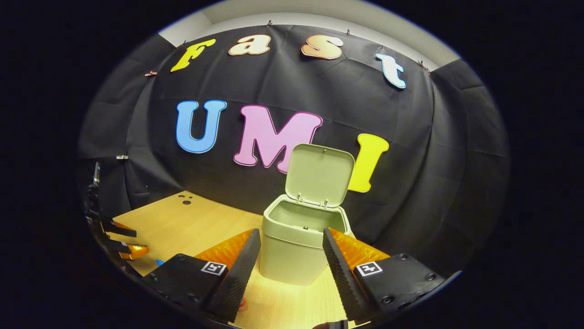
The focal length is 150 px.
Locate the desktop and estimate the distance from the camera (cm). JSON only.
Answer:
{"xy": [182, 224], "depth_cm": 48.7}

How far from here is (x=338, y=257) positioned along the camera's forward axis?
3.43 inches

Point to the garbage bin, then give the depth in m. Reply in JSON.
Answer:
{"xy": [299, 242], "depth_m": 0.256}

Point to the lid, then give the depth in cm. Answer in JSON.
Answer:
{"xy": [319, 176], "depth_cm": 43.1}

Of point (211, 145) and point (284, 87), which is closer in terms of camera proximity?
point (284, 87)

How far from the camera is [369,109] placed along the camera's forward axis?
1.680 feet

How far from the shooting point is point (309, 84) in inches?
20.09

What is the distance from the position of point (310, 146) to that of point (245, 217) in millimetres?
569

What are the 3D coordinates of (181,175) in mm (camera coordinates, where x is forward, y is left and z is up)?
(707, 688, -43)

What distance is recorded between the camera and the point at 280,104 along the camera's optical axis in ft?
1.785

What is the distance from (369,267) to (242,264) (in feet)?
0.282

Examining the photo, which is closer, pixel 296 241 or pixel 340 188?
pixel 296 241

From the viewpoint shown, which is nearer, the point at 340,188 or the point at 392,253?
the point at 340,188

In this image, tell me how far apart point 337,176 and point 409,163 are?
46.8cm

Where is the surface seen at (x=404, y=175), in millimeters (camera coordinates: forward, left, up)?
(575, -564, -35)

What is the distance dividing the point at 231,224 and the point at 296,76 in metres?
0.829

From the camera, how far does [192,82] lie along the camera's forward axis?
0.464 m

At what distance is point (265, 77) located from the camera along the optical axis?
1.672ft

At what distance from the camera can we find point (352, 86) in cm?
49.1

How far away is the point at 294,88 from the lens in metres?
0.520
